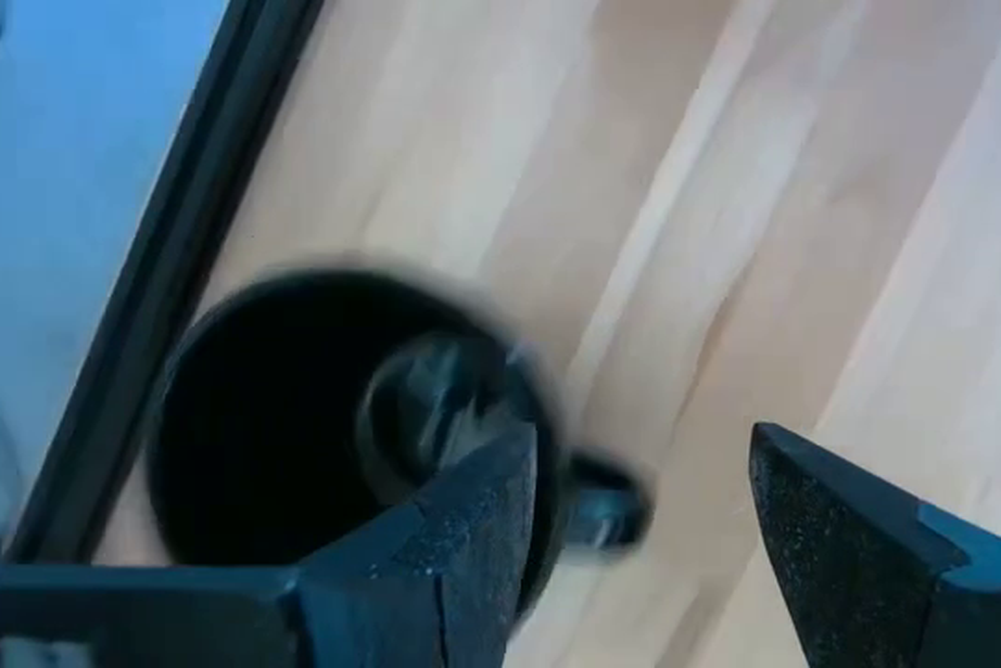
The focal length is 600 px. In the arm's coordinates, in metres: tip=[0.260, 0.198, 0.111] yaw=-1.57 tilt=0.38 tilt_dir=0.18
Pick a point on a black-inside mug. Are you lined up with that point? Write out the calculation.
Black-inside mug: at (266, 483)
Spot straight below the gripper: (636, 399)
Error right in the picture ≈ -0.110 m
Error up in the picture ≈ -0.021 m
Picture right, in the arm's axes = (cos(yaw), sin(yaw)) = (cos(-1.57), sin(-1.57)) = (0.001, -1.000)
Picture up, in the arm's axes = (-sin(yaw), cos(yaw)) = (1.000, 0.001)
Move = error right · picture right + error up · picture up = -0.110 · (0.001, -1.000) + (-0.021) · (1.000, 0.001) = (-0.021, 0.110) m
Target = tip + move = (0.260, 0.198) + (-0.021, 0.110) = (0.239, 0.308) m
Length of the move = √((-0.021)² + 0.110²) = 0.112 m
Lined up (within 0.02 m)? 0.112 ≥ 0.02, so no
